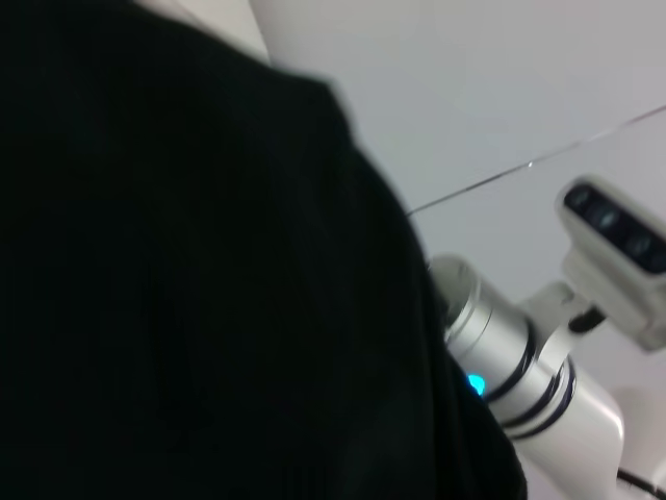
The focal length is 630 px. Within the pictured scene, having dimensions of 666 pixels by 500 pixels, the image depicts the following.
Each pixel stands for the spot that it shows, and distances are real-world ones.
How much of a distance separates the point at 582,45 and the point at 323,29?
0.261 m

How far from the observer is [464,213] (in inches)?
25.98

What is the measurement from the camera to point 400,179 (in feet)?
2.204

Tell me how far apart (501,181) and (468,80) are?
10.8 centimetres

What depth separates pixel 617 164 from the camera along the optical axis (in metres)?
0.621

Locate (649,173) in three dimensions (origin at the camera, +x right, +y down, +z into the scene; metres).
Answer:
(0.311, -0.077, 0.615)

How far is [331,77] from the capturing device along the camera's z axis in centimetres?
68.0

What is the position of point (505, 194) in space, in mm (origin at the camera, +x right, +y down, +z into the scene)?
(183, -60, 649)

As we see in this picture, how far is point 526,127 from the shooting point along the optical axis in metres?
0.638

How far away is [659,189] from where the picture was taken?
0.615 meters

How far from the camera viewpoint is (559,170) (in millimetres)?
634

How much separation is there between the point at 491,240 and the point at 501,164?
0.078 m

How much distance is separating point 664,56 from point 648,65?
0.051ft

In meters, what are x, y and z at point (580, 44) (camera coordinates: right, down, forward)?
(0.246, -0.202, 0.621)

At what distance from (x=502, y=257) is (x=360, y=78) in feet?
0.786

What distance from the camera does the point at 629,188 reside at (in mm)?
620

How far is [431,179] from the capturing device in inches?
26.16

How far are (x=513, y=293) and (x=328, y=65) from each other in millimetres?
310
